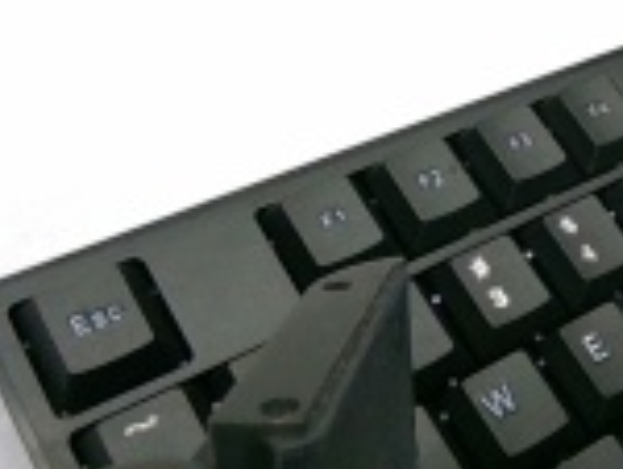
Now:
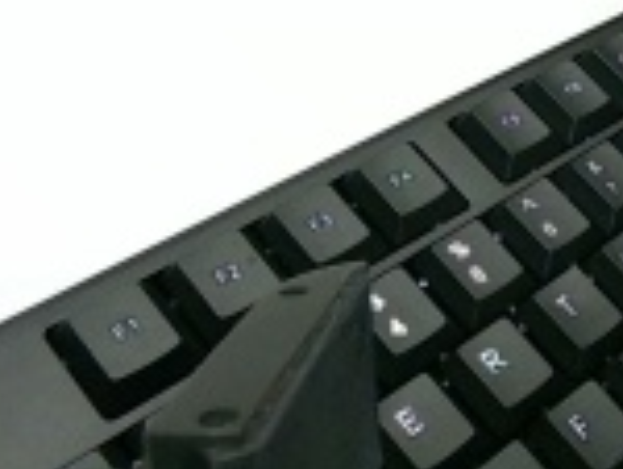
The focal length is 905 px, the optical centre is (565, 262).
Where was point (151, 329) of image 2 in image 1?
[356, 223]
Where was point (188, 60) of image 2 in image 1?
out of view
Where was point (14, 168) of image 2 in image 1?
[223, 59]
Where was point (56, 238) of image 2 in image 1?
[257, 130]
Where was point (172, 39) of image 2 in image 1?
out of view
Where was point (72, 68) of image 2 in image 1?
out of view
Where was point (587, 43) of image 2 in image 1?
out of view
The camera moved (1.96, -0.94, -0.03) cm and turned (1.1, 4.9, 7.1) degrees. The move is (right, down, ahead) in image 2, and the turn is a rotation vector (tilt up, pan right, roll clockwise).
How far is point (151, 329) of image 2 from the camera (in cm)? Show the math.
In image 1: (356, 223)
Lens distortion: small
Without the rotation = (356, 223) rotated by (-1.1, -4.9, -7.1) degrees = (271, 271)
Parallax in x = 271 - 151 = 120 px
Pixels from centre = 271 - 565 = -294 px
Depth = (focal length * move right - pixels from centre * move ahead) / parallax = (905 * 1.96 - (-294) * (-0.03)) / 120 = (1773.8 - 8.82) / 120 = 1764.98 / 120 = 14.7 cm
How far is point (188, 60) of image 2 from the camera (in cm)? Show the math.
In image 1: out of view, so can't triangulate
Depth by eye ≈ 20.6 cm
